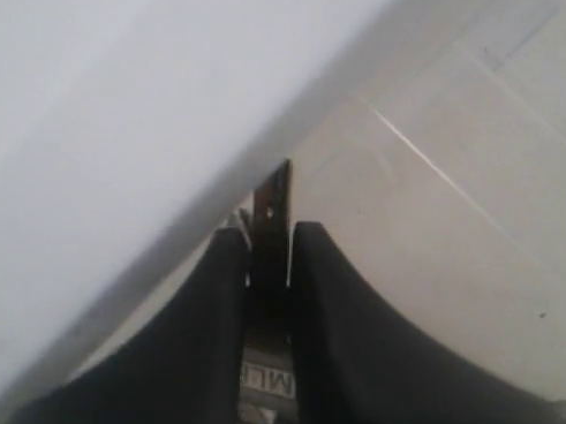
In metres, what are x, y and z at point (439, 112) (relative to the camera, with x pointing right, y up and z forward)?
(0.078, 0.050, 0.283)

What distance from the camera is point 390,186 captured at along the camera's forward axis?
0.28 meters

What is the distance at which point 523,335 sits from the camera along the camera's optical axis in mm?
270

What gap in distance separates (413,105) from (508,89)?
0.148 feet

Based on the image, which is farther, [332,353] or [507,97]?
[507,97]

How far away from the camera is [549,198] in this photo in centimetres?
27.2

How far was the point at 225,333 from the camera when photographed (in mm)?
84

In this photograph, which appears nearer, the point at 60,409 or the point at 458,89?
the point at 60,409

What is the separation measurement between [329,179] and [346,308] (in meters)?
0.21

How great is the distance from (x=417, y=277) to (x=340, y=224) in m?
0.04

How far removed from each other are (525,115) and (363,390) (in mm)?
245

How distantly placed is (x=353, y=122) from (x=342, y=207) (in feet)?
0.14

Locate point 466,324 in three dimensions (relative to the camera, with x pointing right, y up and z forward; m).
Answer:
(0.085, -0.052, 0.275)

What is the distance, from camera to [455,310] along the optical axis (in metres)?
0.28

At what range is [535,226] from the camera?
0.27 metres

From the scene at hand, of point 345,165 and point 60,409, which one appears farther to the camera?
point 345,165

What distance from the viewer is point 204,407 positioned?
6.4cm

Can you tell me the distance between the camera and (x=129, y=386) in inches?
2.69

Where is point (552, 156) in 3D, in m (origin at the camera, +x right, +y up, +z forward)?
(0.127, 0.027, 0.272)

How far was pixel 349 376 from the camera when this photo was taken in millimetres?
69

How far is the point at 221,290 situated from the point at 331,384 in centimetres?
3.3
